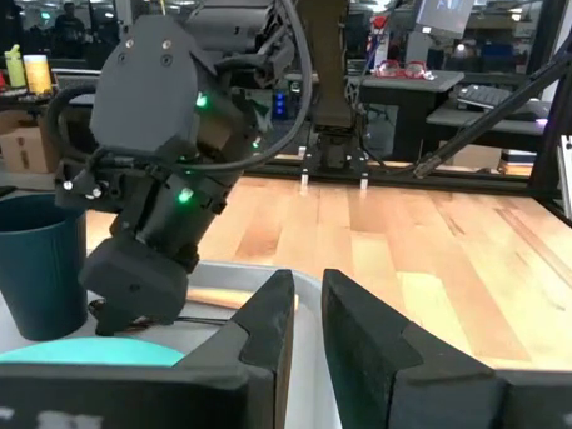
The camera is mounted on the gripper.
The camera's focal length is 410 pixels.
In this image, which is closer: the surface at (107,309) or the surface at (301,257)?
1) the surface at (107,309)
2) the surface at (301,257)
1) the surface at (107,309)

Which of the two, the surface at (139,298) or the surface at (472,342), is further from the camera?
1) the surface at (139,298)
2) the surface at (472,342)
2) the surface at (472,342)

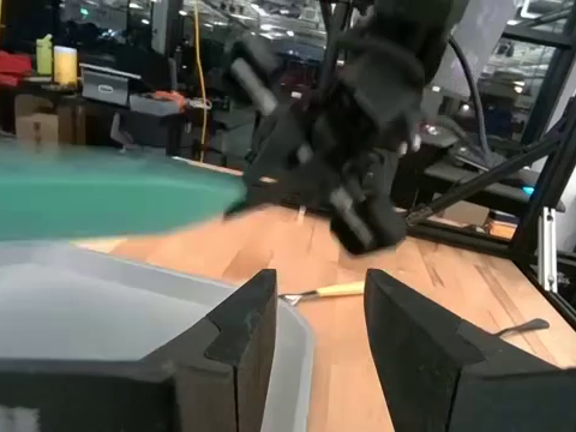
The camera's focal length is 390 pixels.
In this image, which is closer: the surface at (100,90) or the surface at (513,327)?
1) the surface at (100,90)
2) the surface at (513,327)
2) the surface at (513,327)

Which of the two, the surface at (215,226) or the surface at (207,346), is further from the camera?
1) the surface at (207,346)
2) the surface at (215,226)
2) the surface at (215,226)

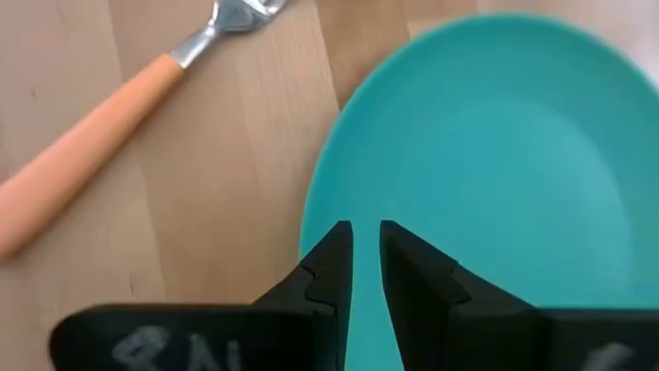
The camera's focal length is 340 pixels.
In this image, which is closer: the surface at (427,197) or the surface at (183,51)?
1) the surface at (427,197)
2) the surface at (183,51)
2) the surface at (183,51)

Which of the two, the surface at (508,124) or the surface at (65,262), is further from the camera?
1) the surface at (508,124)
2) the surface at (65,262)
1) the surface at (508,124)

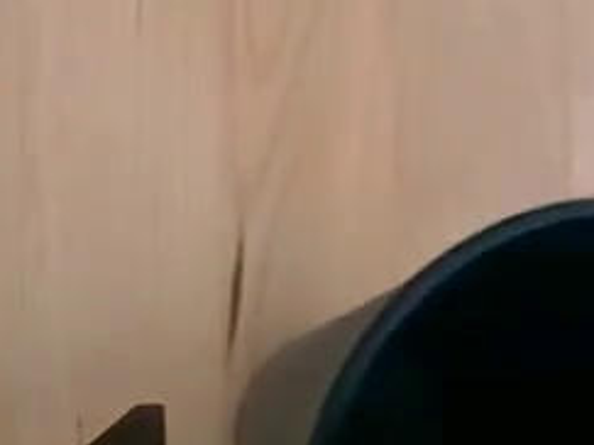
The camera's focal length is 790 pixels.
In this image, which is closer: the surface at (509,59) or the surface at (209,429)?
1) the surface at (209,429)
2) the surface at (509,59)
1) the surface at (209,429)

